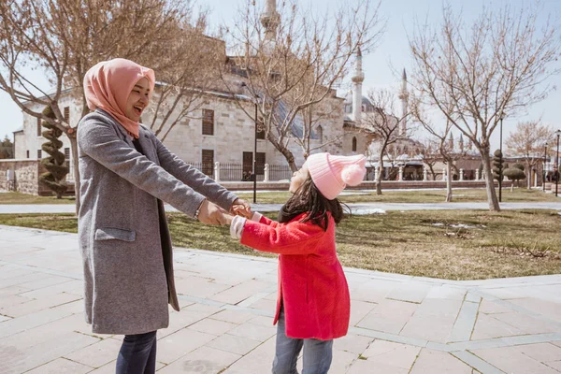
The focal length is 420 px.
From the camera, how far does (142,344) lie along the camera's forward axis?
2.17m

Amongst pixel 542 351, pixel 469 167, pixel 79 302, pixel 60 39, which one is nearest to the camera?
pixel 542 351

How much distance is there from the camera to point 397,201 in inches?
819

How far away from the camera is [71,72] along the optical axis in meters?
13.4

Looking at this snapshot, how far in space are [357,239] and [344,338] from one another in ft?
19.1

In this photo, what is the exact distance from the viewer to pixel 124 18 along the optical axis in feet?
35.6

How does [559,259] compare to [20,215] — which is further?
[20,215]

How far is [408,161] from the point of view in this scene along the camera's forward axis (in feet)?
149

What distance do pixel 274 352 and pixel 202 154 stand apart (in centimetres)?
3207

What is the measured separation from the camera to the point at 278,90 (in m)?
15.0

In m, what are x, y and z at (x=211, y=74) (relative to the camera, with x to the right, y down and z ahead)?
(-2.83, -4.64, 17.38)

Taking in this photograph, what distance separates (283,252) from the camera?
2.14m

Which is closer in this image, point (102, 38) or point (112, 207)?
point (112, 207)

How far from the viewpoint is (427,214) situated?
14.6 metres

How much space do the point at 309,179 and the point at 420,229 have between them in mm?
9613

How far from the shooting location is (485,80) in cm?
1450

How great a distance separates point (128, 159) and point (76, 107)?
3375 centimetres

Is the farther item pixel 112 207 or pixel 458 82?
pixel 458 82

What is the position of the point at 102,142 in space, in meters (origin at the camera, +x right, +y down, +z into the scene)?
(-0.84, -0.21, 2.00)

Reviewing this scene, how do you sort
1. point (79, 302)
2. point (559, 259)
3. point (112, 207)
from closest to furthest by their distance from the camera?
point (112, 207) → point (79, 302) → point (559, 259)

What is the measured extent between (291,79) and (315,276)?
12.5m

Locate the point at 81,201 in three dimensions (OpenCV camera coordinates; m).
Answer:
(-1.00, 0.07, 2.12)

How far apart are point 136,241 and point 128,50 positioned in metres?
10.5
